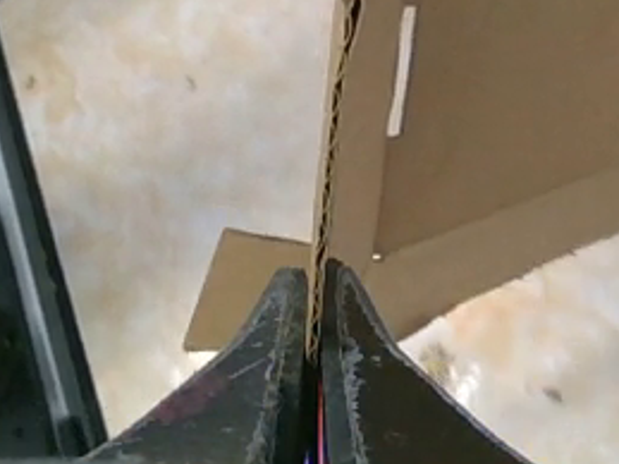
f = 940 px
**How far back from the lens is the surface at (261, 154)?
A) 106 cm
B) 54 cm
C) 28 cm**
B) 54 cm

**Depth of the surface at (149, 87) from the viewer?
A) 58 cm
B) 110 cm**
A) 58 cm

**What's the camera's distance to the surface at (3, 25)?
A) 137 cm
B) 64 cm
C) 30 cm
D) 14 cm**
B) 64 cm

